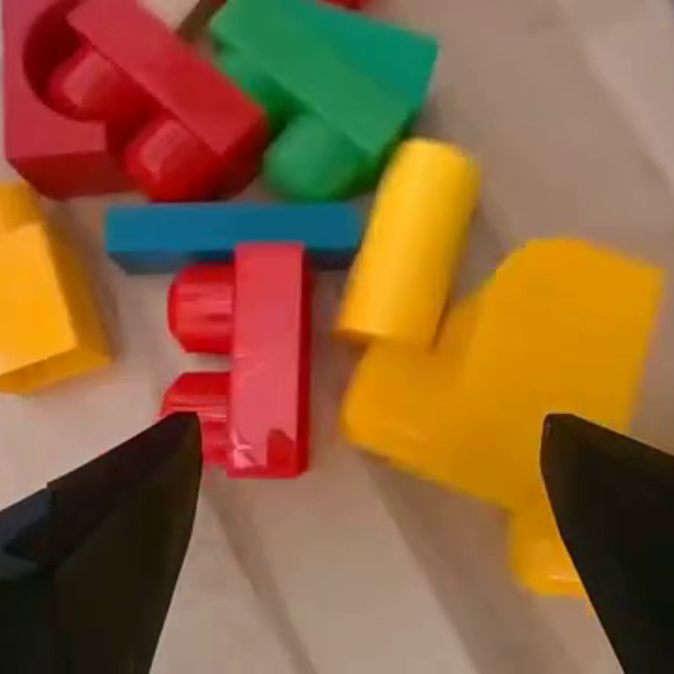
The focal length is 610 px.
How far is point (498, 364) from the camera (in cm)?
13.2
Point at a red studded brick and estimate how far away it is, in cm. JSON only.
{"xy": [251, 356], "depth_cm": 15.8}
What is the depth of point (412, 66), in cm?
17.9
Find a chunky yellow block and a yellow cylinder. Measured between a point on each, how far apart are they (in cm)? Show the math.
Chunky yellow block: at (532, 366), depth ≈ 13.2 cm
Yellow cylinder: at (409, 214), depth ≈ 17.0 cm
Gap in the image plane ≈ 4.6 cm
Depth gap = 17.0 − 13.2 = 3.8 cm
Straight-line distance = √(gap in the image plane² + depth gap²) = √(4.6² + 3.8²) = 6.0 cm
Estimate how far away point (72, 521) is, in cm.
6.5
